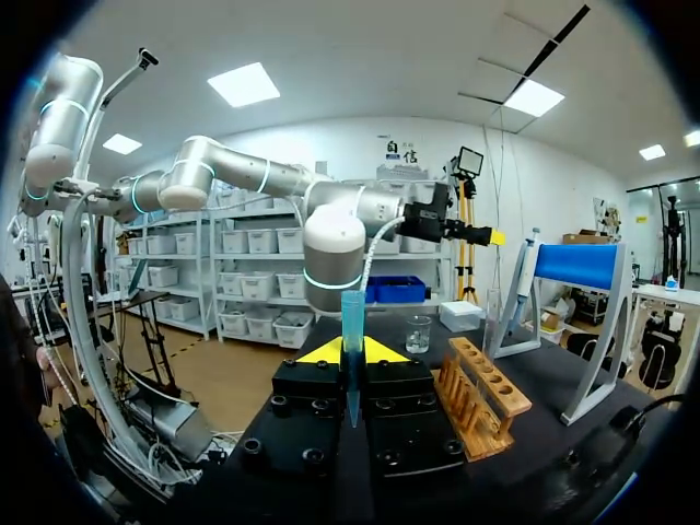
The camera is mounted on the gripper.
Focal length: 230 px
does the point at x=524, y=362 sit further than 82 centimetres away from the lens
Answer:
no
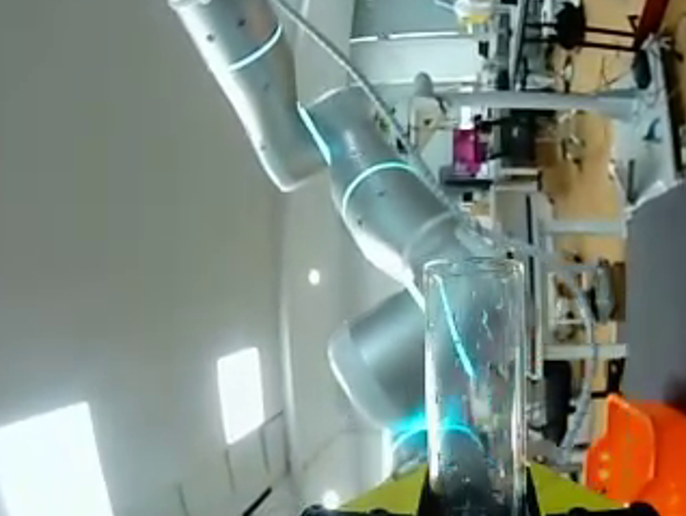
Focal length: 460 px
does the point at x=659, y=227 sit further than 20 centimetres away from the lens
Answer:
yes
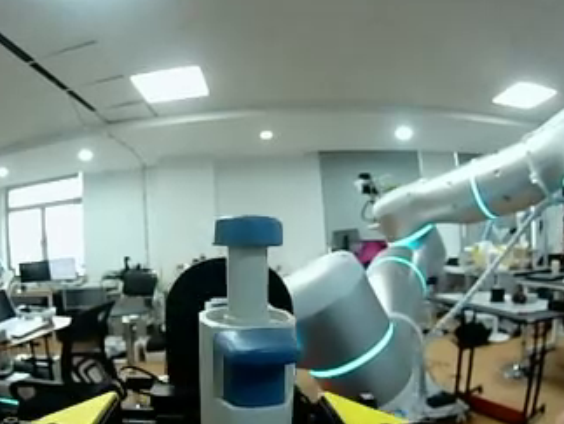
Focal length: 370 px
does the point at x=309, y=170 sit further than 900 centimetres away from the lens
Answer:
no
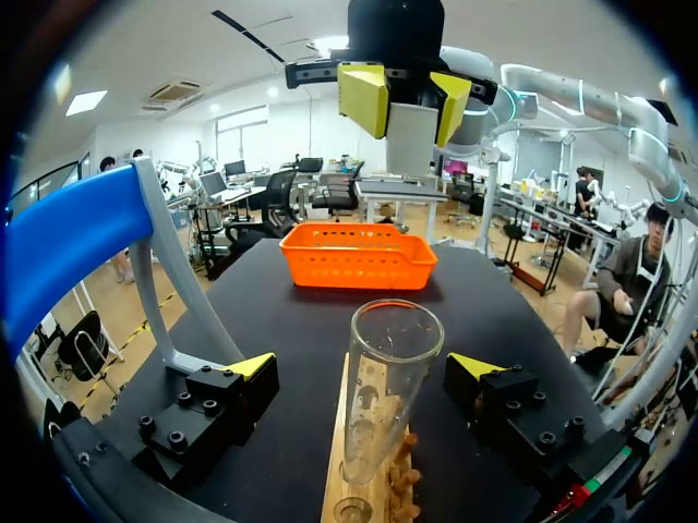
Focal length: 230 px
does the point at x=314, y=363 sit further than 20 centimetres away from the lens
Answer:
yes
